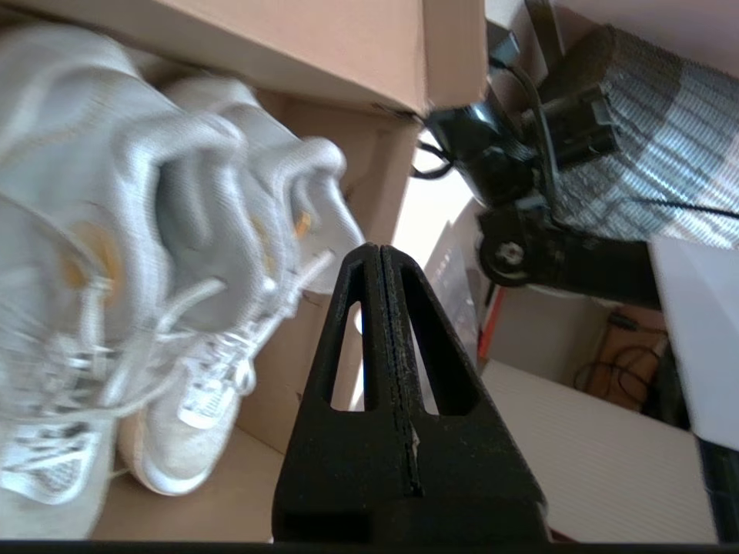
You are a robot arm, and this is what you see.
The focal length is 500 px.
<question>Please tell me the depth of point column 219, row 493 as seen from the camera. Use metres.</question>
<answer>~0.305 metres.</answer>
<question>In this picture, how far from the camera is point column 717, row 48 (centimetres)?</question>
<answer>~74.1 centimetres.</answer>
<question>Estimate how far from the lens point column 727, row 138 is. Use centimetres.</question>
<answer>~81.8 centimetres.</answer>
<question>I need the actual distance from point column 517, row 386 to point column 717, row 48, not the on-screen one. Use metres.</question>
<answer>~0.577 metres.</answer>
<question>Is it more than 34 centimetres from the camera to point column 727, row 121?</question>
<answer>Yep.</answer>
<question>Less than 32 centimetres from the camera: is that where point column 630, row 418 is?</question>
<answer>Nope.</answer>
